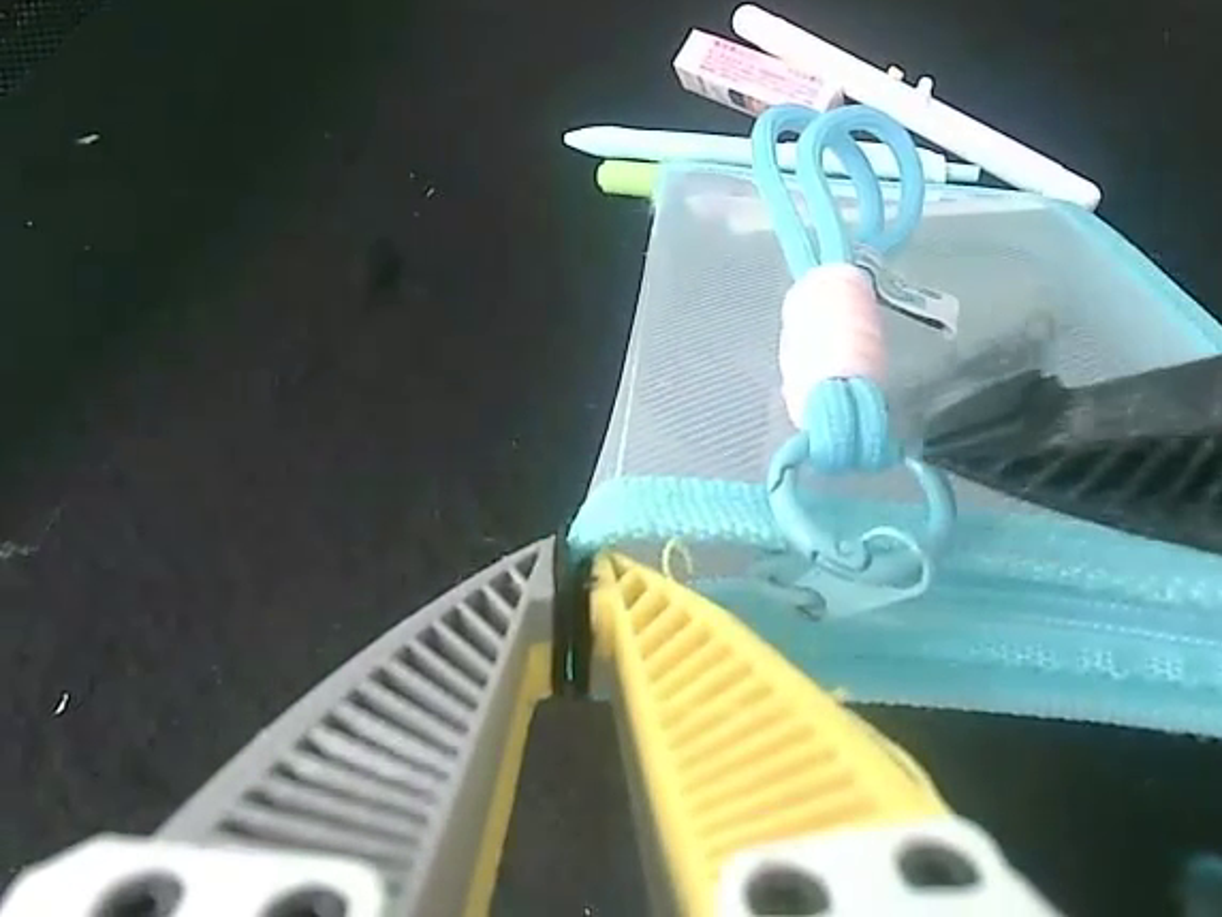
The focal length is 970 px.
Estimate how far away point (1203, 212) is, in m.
0.300
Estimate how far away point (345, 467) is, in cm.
36.5
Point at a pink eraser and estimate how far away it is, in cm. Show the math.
Pixel: (733, 73)
Endpoints: (745, 112), (767, 57)
Span in pixels = √((767 - 745)² + (112 - 57)²) = 59 px
True span ≈ 2.1 cm
Distance = focal length × true span / span in pixels = 970 × 2.1 / 59 = 34.5 cm
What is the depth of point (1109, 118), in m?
0.316
